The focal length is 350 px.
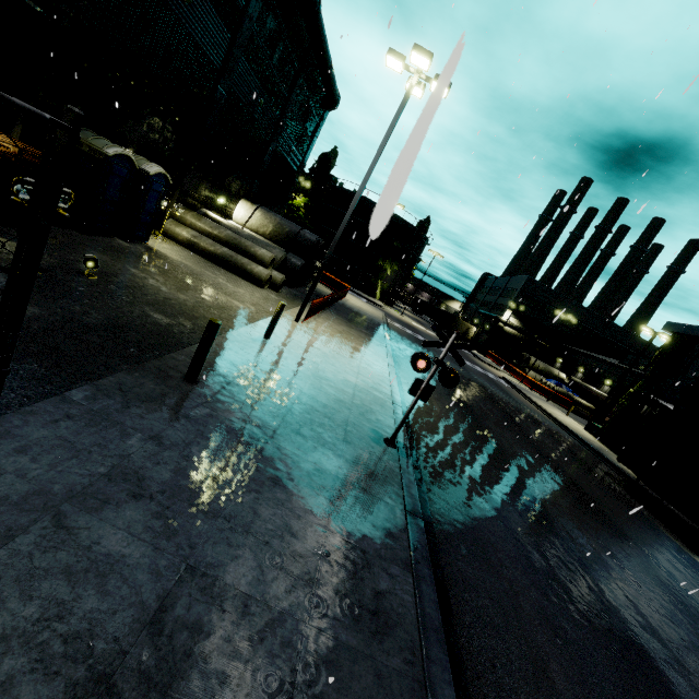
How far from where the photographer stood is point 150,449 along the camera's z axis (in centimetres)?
427

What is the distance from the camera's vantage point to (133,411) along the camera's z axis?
15.5ft

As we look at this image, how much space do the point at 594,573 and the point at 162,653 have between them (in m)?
8.82

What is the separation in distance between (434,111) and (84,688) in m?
3.51

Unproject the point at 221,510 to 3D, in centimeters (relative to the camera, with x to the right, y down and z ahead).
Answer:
(-145, 182, 396)

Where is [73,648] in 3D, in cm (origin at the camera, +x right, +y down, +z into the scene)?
(-186, 201, 235)

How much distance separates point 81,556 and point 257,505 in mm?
1797

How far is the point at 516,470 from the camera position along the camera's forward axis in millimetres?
11555

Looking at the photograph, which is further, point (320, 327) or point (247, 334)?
point (320, 327)

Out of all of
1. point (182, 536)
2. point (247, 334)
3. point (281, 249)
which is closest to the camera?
point (182, 536)

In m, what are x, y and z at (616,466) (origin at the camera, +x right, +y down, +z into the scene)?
(15.93, 7.00, 20.84)

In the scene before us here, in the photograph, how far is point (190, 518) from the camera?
3680 mm

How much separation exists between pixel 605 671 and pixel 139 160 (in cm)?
1790

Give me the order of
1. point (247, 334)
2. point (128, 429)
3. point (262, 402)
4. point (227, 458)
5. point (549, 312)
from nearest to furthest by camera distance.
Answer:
point (128, 429) < point (227, 458) < point (262, 402) < point (247, 334) < point (549, 312)

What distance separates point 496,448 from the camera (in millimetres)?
12766

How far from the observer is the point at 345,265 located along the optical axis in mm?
51656

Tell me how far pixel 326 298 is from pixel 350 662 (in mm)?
16017

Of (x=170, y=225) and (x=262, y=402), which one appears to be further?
(x=170, y=225)

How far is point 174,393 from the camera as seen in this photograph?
5.56 m

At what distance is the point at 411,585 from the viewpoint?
14.2ft

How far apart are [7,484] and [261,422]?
10.9 feet

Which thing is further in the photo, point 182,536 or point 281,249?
point 281,249

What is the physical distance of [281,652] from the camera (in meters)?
2.95
